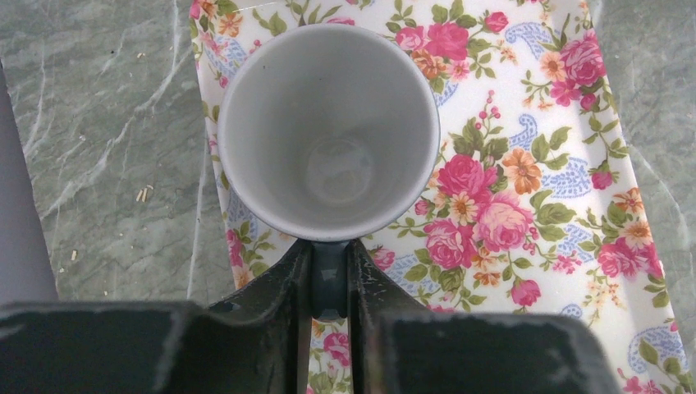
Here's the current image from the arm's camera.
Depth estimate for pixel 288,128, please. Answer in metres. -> Maybe 0.148 metres.
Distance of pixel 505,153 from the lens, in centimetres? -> Somewhere near 19.8 centimetres.
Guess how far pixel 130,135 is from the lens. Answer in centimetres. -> Estimated at 20.3 centimetres.
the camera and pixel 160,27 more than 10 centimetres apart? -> Yes.
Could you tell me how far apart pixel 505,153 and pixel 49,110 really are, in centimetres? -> My estimate is 26.3 centimetres.
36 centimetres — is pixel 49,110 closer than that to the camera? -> Yes.
